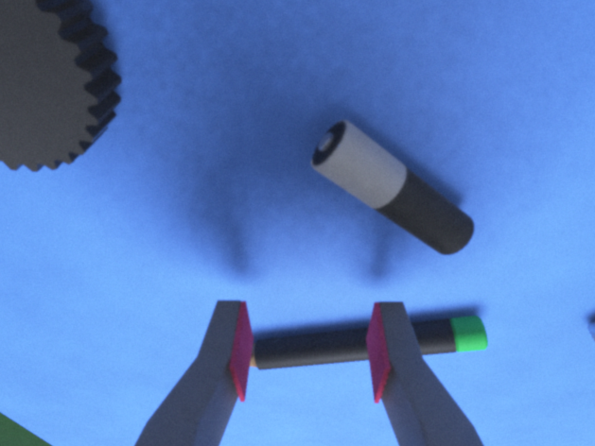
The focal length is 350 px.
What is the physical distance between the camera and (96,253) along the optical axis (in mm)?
132

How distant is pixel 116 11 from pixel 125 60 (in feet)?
0.034

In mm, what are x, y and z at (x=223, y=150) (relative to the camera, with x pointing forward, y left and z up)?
(99, 21, 20)

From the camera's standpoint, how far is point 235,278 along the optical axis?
0.452 ft

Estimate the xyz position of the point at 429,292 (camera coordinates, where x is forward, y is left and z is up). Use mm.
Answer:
(137, -52, -28)

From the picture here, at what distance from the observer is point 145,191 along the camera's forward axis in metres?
0.110

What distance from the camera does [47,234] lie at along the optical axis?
0.127 metres

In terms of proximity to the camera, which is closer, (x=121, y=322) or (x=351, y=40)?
(x=351, y=40)

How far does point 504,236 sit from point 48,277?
172 mm

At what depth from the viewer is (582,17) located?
0.072 meters

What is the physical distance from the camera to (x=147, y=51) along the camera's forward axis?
0.082 meters

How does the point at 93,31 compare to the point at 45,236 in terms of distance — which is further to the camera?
the point at 45,236

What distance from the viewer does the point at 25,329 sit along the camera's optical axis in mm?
174

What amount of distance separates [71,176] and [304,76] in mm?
77

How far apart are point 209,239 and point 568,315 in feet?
0.486

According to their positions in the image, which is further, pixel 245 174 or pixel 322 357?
pixel 322 357

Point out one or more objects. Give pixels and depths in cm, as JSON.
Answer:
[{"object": "marker", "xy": [356, 344], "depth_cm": 14.8}, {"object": "battery", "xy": [391, 188], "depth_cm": 8.8}, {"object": "gear", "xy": [34, 69], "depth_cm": 7.4}]

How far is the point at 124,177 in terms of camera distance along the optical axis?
0.352 ft
